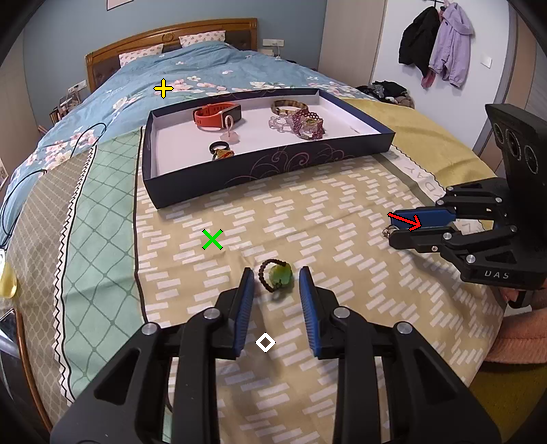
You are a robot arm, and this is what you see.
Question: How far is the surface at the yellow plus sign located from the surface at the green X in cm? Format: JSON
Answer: {"estimate_cm": 69.4}

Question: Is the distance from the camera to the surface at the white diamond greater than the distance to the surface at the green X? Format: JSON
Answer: {"estimate": false}

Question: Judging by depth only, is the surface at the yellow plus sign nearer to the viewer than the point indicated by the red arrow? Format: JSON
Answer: {"estimate": false}

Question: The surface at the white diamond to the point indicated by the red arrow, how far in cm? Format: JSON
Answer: {"estimate_cm": 15.2}

